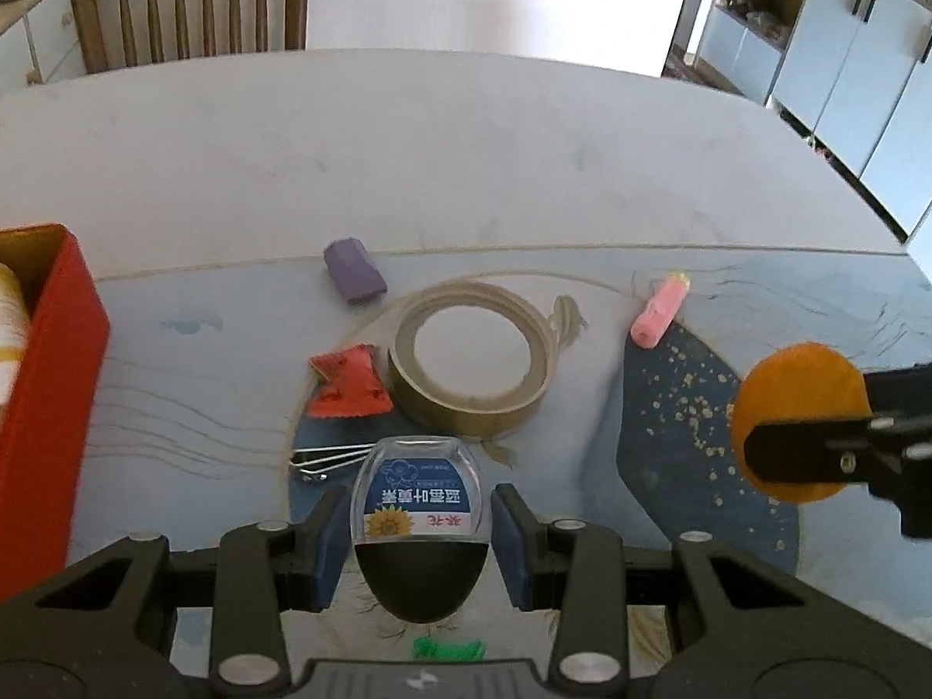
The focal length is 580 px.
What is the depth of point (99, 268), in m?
0.299
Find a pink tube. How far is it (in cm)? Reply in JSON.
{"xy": [660, 309], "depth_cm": 29.3}
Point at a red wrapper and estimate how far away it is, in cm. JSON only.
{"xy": [349, 382], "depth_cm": 23.8}
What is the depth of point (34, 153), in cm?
37.3
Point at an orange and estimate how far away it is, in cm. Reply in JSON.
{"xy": [799, 402], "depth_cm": 15.0}
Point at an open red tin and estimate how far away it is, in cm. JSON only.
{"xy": [39, 433], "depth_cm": 18.7}
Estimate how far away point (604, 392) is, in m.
0.274
